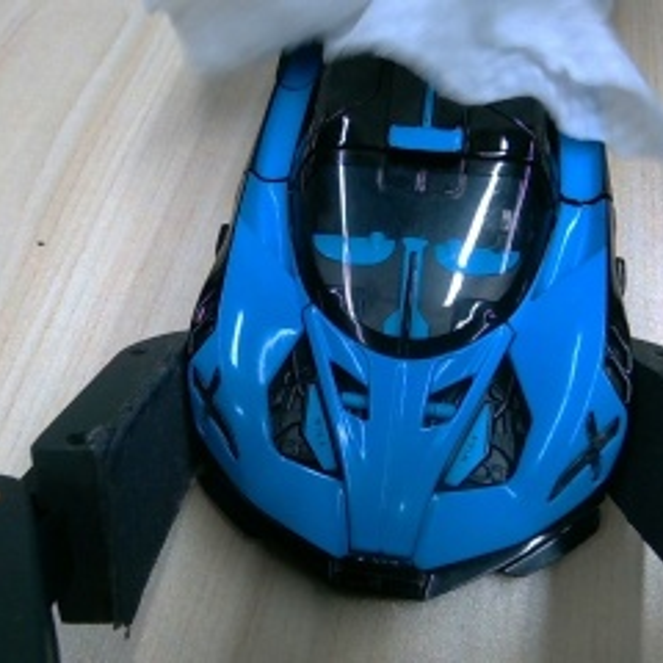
the way the wipe at (495,48) has to move sideways to be horizontally centred in the shot: left.
In this shot, the vertical image direction of the blue toy car at (410,360) with respect to the wipe at (495,48) is down.
